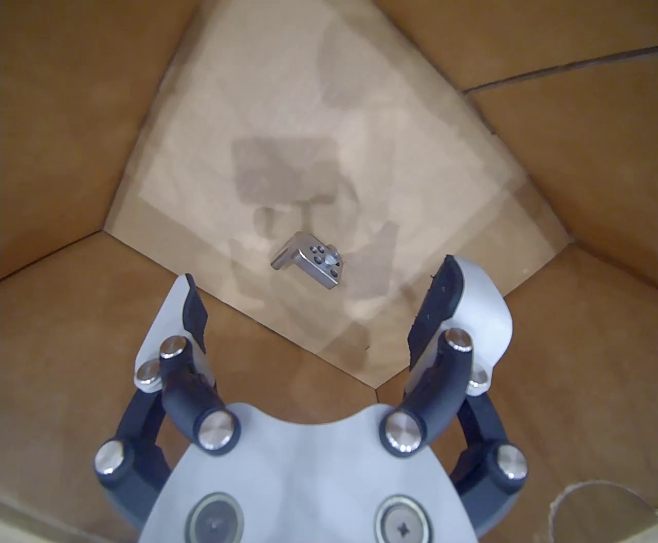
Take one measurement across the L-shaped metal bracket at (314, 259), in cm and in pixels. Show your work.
True size ≈ 4.5 cm
Edge pixels: (282, 247), (341, 270)
Apparent size = √((341 − 282)² + (270 − 247)²) = 63 px
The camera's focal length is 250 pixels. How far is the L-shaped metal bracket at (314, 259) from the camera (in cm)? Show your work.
Distance = focal length × true size ÷ apparent size = 250 × 4.5 ÷ 63 = 17.9 cm
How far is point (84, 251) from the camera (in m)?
0.158
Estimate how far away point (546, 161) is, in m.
0.126
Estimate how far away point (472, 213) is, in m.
0.170
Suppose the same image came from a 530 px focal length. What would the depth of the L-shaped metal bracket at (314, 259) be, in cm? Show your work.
Distance = focal length × true size ÷ apparent size = 530 × 4.5 ÷ 63 = 37.9 cm
